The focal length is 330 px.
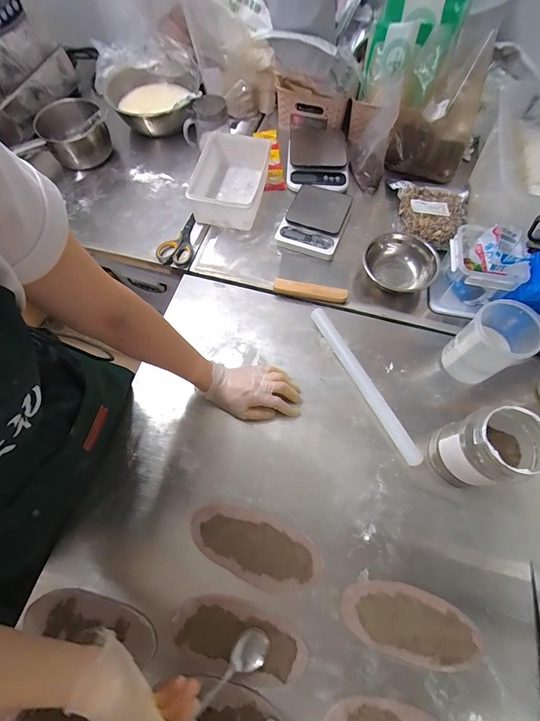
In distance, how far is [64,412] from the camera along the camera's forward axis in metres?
0.41

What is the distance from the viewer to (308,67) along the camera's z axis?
69.5 cm

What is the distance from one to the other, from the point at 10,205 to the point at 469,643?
703 millimetres

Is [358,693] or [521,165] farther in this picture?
[521,165]

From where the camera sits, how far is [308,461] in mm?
557

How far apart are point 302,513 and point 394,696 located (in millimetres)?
241

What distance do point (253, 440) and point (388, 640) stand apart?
331 mm

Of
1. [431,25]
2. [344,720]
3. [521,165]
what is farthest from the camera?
[521,165]

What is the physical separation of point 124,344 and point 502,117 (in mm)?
882

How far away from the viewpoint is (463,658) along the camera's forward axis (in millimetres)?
436

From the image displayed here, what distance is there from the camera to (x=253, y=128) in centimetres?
94.7

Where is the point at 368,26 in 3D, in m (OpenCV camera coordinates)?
(0.229, -0.780, 0.769)

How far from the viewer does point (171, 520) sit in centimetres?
51.4

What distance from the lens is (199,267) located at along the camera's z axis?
0.71 meters

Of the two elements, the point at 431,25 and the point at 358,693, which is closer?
the point at 358,693

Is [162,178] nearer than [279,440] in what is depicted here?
No

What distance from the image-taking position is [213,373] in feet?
1.87

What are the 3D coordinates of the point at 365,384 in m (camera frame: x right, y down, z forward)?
(0.171, 0.044, 0.591)

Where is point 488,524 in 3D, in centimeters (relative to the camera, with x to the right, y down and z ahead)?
(33.5, 25.2, 50.4)

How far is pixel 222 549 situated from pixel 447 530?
344 millimetres

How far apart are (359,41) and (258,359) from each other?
845mm

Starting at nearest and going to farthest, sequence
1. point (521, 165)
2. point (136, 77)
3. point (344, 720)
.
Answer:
point (344, 720), point (521, 165), point (136, 77)

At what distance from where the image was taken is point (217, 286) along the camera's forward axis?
701mm
